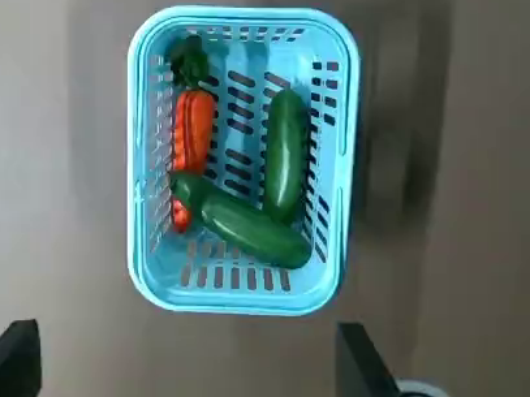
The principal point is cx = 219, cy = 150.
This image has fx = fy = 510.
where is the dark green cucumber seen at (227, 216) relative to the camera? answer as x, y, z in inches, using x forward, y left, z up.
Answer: [20.7, -0.3, -2.7]
